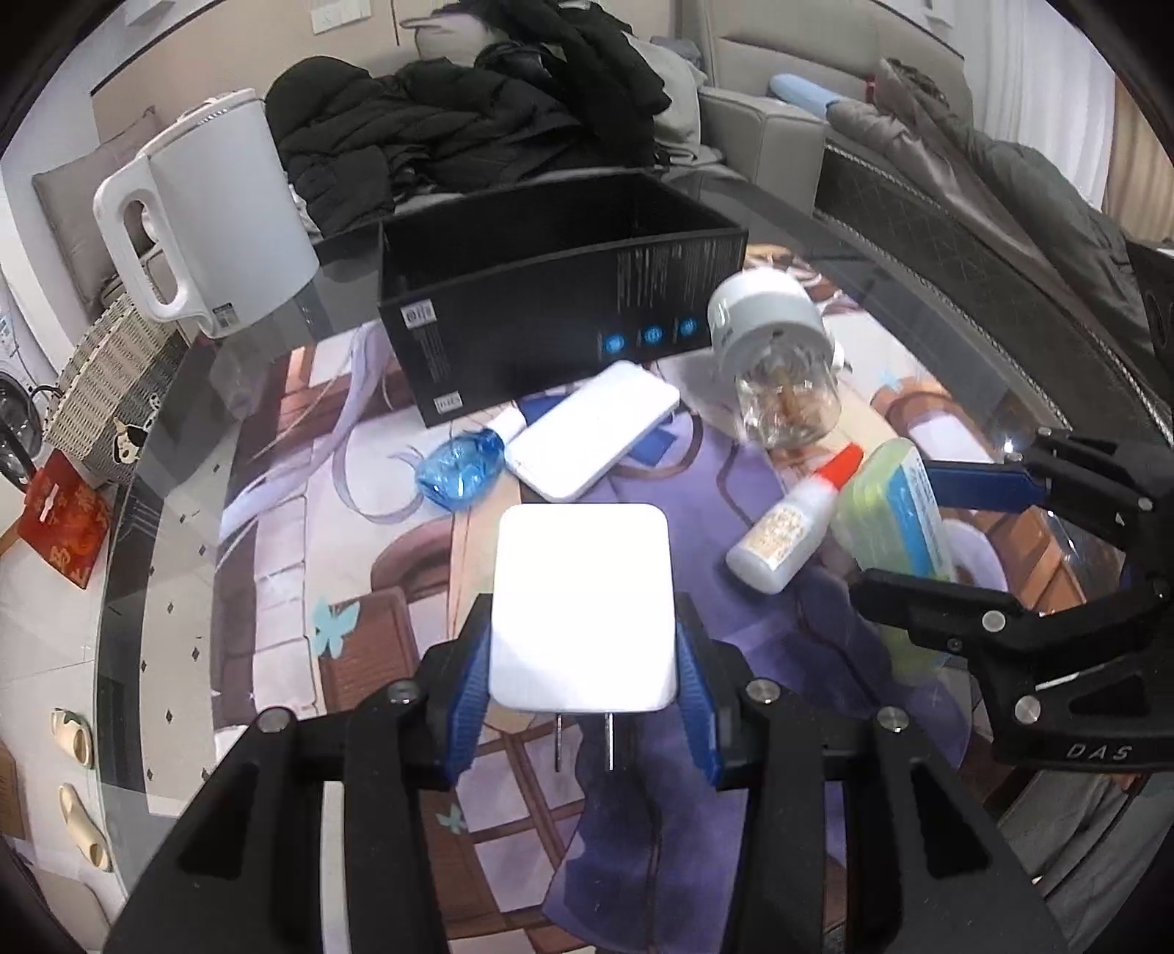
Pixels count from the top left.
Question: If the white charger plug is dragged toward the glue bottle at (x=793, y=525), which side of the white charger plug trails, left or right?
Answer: left

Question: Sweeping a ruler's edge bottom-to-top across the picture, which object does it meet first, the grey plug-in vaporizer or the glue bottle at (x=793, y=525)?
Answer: the glue bottle

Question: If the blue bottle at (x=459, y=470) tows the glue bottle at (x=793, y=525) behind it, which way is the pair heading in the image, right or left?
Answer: left

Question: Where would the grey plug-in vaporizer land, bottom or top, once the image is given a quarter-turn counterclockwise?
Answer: top

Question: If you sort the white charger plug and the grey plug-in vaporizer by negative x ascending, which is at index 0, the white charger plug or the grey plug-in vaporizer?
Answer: the grey plug-in vaporizer

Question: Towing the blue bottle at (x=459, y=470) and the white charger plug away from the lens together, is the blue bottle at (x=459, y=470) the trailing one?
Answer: no

